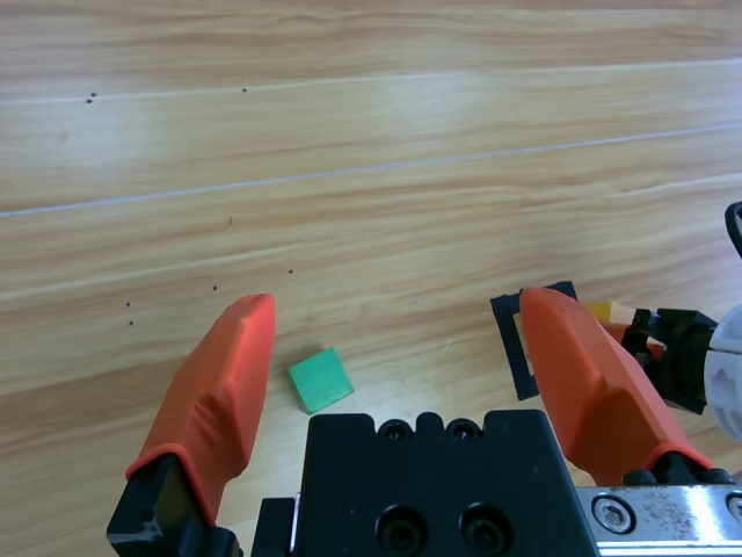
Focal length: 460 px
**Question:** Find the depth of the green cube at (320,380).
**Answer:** About 362 mm from the camera.

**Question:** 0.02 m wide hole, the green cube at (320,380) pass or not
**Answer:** no

